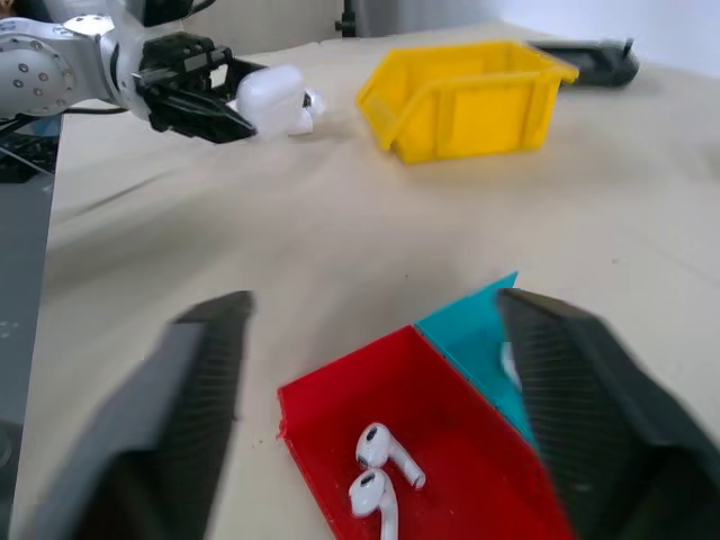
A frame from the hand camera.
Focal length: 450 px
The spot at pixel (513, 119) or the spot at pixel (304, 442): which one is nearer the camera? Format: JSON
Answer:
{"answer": "spot at pixel (304, 442)"}
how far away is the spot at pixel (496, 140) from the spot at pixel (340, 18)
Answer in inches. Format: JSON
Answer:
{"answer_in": 33.9}
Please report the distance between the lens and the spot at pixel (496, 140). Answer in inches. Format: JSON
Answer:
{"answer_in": 16.6}
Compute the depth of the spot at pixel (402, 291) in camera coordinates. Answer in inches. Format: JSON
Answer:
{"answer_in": 11.4}
